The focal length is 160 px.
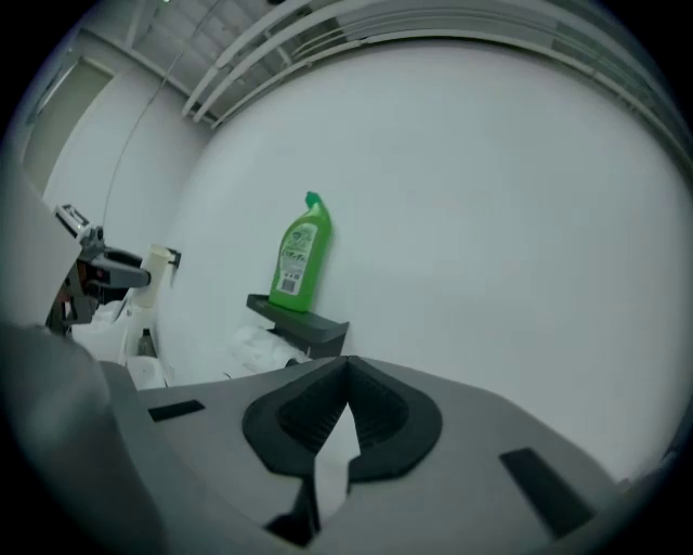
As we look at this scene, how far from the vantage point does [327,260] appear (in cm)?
31.4

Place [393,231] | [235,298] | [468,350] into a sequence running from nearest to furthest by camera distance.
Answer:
[468,350]
[393,231]
[235,298]

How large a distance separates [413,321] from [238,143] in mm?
1159

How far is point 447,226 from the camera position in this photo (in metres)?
0.238

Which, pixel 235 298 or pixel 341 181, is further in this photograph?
pixel 235 298

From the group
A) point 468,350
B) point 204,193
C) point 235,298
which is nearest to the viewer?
point 468,350

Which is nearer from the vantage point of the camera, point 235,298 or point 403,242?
point 403,242

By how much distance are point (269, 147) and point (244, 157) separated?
0.630ft

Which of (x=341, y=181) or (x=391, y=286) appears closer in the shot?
(x=391, y=286)

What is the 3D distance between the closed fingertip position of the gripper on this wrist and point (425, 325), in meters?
0.176

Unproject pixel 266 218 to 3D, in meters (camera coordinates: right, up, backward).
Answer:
(-0.225, 0.156, -0.409)

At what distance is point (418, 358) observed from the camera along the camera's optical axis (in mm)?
225

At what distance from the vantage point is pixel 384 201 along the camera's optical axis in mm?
286

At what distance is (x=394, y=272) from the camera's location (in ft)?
0.858

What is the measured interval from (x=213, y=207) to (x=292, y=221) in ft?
1.842

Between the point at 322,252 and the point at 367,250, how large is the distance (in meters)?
0.086

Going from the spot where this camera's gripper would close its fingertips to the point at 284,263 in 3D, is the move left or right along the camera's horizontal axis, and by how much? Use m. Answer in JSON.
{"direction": "left", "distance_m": 0.113}

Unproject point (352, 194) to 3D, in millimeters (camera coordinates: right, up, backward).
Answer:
(8, 165, -316)

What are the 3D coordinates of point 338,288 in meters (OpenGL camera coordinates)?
(-0.019, -0.025, -0.296)

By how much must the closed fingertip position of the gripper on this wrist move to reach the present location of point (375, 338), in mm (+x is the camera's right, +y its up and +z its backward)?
(51, -52, -151)

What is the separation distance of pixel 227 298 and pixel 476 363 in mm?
616

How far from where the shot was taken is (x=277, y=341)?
24.0 centimetres

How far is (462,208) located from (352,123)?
1.252 feet

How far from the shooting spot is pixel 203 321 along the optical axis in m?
0.493

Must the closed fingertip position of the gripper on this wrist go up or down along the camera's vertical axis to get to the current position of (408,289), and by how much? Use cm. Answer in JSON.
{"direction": "up", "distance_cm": 3.0}

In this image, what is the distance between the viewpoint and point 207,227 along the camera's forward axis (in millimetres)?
584

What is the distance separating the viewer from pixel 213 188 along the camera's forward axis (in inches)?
25.73
